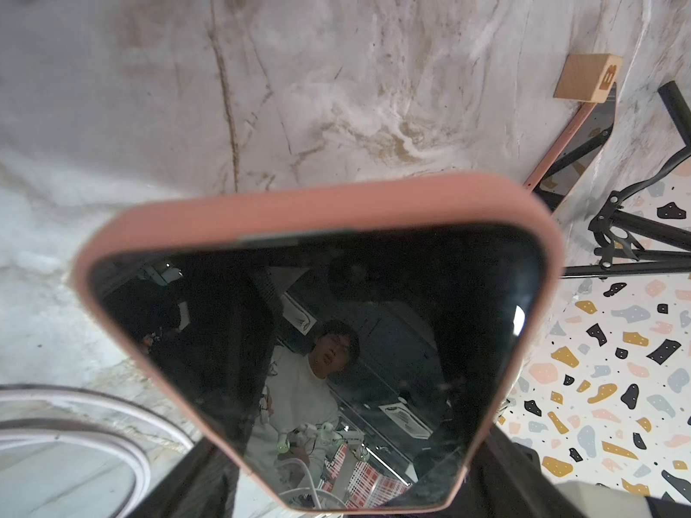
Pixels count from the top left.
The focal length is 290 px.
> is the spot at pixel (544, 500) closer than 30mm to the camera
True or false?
False.
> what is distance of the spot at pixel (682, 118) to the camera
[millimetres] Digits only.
358
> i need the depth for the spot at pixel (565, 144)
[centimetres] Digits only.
28.0
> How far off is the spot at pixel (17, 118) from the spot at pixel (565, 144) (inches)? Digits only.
14.6
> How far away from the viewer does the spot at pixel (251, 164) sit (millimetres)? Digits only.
137
